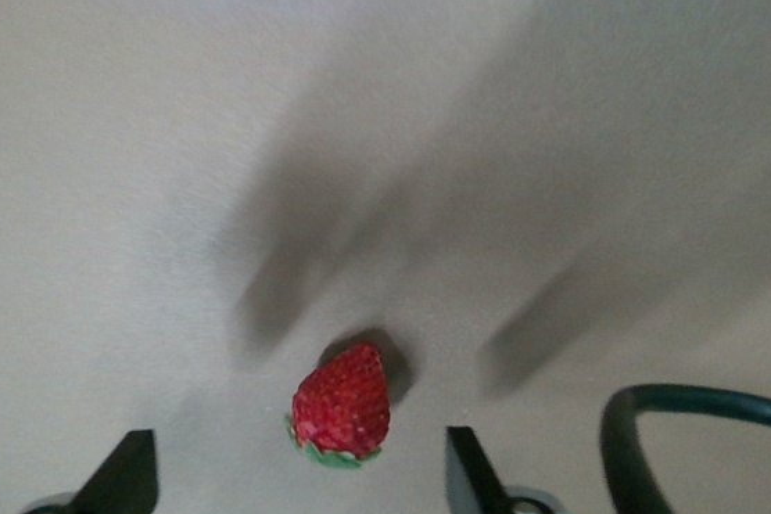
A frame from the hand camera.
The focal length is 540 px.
Side to side, the width of the strawberry is about three centimetres.
